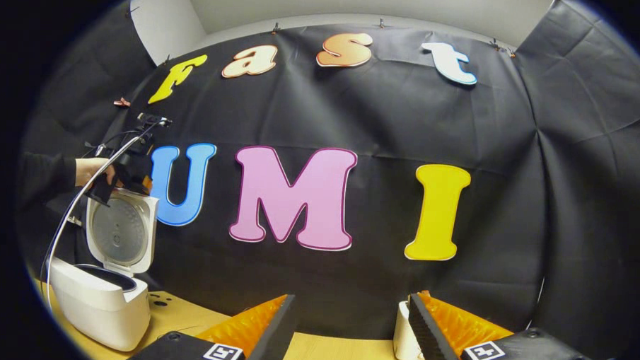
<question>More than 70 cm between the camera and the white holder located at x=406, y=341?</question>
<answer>no</answer>
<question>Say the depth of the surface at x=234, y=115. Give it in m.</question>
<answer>approximately 0.691 m</answer>
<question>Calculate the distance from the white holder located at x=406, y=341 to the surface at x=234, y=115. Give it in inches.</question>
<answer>approximately 34.9 in</answer>
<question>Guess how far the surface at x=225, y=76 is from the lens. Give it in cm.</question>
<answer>approximately 73.9 cm</answer>
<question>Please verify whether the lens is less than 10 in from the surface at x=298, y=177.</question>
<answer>no</answer>
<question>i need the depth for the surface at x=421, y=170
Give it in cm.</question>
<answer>approximately 56.9 cm</answer>
